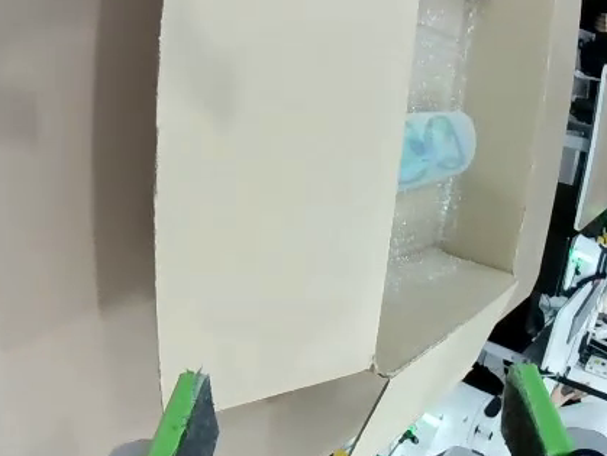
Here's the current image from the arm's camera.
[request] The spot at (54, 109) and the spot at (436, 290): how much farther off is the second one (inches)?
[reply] 8.1 inches.
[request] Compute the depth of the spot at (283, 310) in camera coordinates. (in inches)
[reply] 10.2 inches.
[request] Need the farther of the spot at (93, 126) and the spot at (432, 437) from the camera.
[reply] The spot at (432, 437).
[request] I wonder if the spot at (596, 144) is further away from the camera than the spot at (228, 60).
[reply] Yes.
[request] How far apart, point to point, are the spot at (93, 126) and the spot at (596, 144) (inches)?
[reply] 71.3 inches.
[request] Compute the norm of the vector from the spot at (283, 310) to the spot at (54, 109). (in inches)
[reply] 5.9 inches.
